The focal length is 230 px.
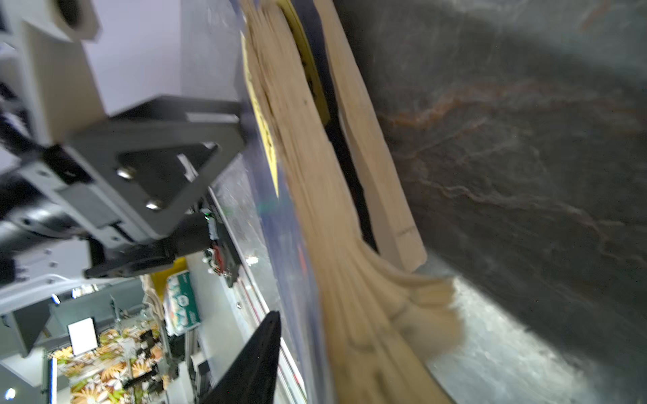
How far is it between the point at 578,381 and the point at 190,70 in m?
0.529

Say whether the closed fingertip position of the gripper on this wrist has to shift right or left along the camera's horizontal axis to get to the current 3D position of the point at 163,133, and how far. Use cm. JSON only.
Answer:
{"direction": "left", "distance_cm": 9.0}

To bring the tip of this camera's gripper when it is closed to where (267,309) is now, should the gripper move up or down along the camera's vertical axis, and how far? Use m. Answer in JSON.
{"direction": "down", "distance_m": 0.086}

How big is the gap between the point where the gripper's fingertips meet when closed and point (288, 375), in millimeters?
226

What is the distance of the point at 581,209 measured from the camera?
0.076 metres

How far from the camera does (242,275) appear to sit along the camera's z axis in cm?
34.4

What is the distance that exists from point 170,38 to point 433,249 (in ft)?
1.917

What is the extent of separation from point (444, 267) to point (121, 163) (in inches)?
7.00

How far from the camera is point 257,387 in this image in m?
0.069

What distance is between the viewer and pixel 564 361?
84 millimetres

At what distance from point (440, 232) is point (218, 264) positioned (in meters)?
0.373

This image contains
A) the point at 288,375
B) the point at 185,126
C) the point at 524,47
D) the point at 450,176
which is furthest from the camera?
the point at 288,375

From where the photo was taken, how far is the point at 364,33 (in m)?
0.129

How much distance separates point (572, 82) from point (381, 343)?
3.88 inches

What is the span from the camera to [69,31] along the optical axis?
0.128 meters

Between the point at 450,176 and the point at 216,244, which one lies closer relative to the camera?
the point at 450,176

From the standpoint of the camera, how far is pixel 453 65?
9.8 cm

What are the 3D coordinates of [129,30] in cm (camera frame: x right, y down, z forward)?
(-35.8, -28.0, 41.1)

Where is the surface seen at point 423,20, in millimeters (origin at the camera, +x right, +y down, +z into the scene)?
(45, -76, 105)

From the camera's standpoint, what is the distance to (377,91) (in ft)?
0.418

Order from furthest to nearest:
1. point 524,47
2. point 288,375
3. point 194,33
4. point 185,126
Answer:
point 194,33, point 288,375, point 185,126, point 524,47

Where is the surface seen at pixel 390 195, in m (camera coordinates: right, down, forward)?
(0.030, 0.000, 0.105)

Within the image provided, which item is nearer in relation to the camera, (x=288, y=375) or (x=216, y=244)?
(x=288, y=375)

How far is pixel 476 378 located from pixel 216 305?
49.0cm

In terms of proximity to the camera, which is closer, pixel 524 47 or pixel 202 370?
pixel 524 47

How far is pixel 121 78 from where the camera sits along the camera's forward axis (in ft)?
1.497

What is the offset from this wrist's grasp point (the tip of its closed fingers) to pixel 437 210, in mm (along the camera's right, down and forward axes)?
(56, -43, 17)
